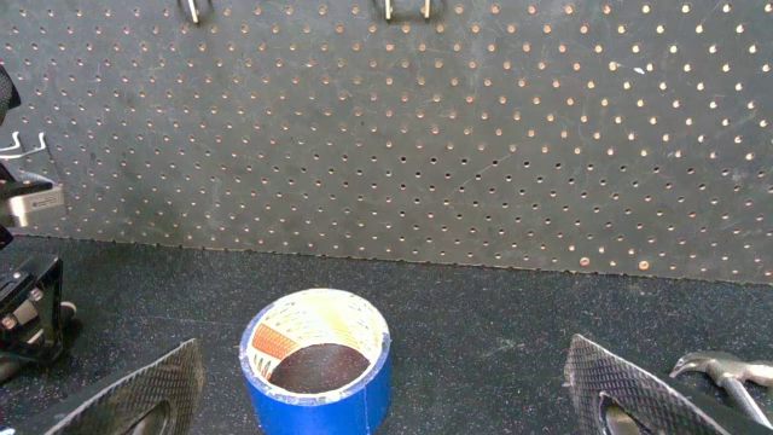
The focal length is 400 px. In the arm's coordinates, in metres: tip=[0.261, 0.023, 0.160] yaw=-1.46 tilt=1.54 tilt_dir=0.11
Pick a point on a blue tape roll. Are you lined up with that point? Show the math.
Blue tape roll: pixel (317, 357)
Going straight down, the gripper lands: below the image
Error right in the image ≈ -0.053 m
Error up in the image ≈ 0.129 m
Image right, in the arm's axes = (cos(yaw), sin(yaw)) = (cos(-1.46), sin(-1.46)) = (0.111, -0.994)
Image up, in the arm's axes = (-sin(yaw), cos(yaw)) = (0.994, 0.111)
Move = error right × image right + error up × image up = -0.053 × (0.111, -0.994) + 0.129 × (0.994, 0.111) = (0.122, 0.067) m
New position = tip + move = (0.261, 0.023) + (0.122, 0.067) = (0.383, 0.090) m
Distance to move = √(0.122² + 0.067²) = 0.139 m
Lined up (within 0.02 m)? 0.139 ≥ 0.02, so no
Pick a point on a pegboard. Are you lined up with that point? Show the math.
Pegboard: pixel (484, 144)
Going straight down, the gripper lands: below the image
Error right in the image ≈ 0.076 m
Error up in the image ≈ 0.241 m
Image right, in the arm's axes = (cos(yaw), sin(yaw)) = (cos(-1.46), sin(-1.46)) = (0.111, -0.994)
Image up, in the arm's axes = (-sin(yaw), cos(yaw)) = (0.994, 0.111)
Move = error right × image right + error up × image up = 0.076 × (0.111, -0.994) + 0.241 × (0.994, 0.111) = (0.248, -0.049) m
New position = tip + move = (0.261, 0.023) + (0.248, -0.049) = (0.509, -0.026) m
Distance to move = √(0.248² + (-0.049)²) = 0.253 m
Lined up (within 0.02 m)? 0.253 ≥ 0.02, so no
